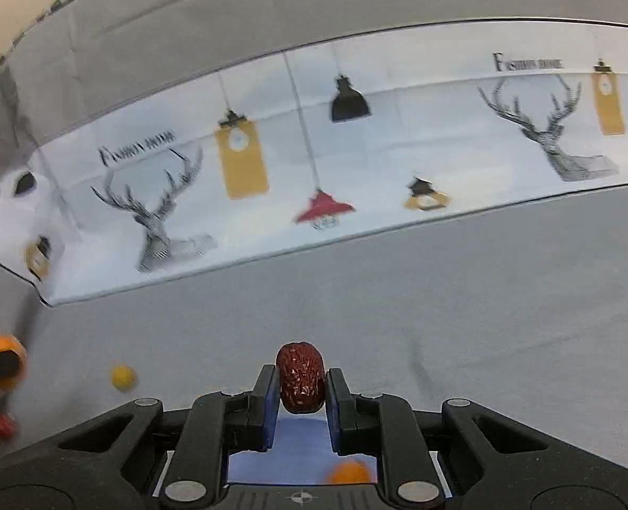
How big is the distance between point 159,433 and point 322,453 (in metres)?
0.22

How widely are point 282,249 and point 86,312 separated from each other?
0.29 metres

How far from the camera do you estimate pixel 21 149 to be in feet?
1.86

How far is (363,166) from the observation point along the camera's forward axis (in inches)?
21.75

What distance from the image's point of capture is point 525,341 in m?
0.30

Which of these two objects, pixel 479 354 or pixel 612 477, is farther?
pixel 479 354

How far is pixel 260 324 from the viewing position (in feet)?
1.31

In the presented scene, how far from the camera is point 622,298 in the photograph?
30.4 cm

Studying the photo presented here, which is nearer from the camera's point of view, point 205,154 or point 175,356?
point 175,356

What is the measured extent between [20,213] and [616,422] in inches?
31.10

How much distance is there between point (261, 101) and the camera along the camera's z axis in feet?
1.78

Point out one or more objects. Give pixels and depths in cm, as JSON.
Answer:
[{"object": "orange fruit", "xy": [349, 473], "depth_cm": 22.9}, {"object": "deer-print cloth", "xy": [359, 152], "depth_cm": 55.2}, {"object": "pale blue bowl", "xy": [301, 451], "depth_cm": 27.0}, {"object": "wrinkled red date", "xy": [300, 385], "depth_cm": 12.9}]

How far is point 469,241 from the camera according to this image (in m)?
0.43

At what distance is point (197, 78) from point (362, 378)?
18.53 inches

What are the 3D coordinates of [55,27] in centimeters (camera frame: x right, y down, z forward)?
(-42.9, -39.8, 47.9)

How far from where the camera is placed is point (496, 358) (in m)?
0.30

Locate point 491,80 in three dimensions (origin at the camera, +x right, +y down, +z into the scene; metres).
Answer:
(0.271, -0.269, 0.517)

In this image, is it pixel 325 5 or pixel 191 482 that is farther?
pixel 325 5
